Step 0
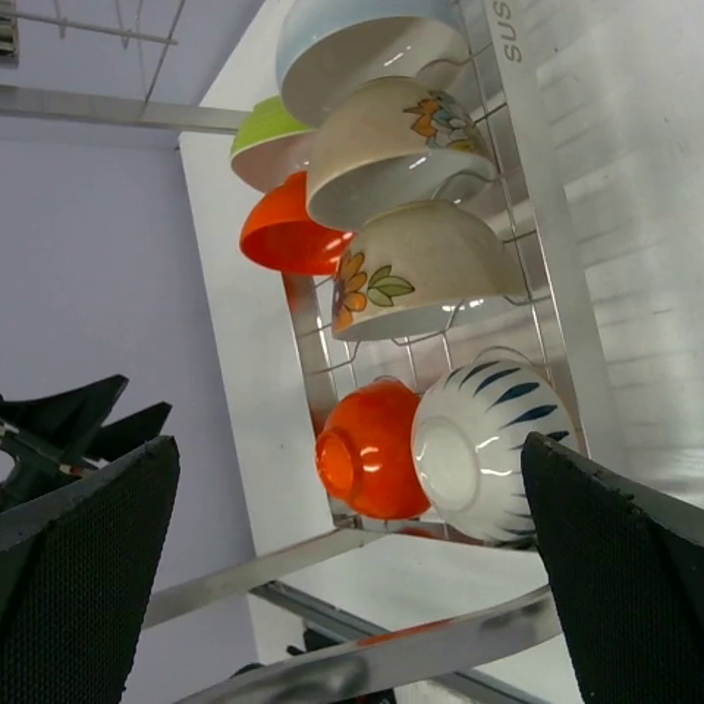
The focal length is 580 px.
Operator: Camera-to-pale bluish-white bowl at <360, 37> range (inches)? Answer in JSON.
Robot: {"estimate_in": 12.4}
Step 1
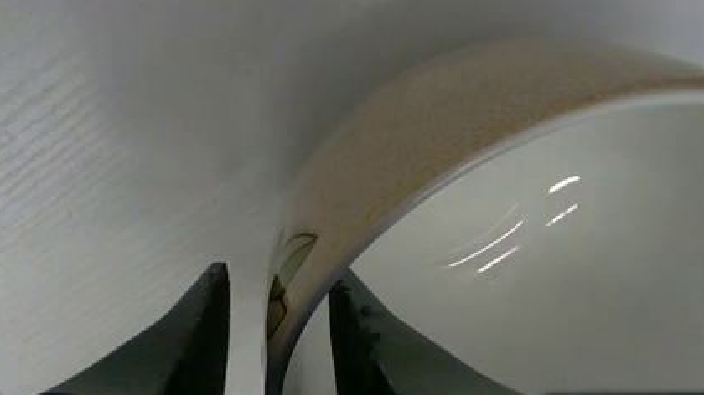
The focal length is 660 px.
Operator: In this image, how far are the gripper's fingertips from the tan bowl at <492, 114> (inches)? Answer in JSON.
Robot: {"estimate_in": 2.5}
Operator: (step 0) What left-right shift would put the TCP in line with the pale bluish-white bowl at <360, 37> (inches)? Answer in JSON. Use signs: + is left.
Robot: {"left_in": -0.1}
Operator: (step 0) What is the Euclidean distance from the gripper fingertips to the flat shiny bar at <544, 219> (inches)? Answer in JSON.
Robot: {"estimate_in": 7.7}
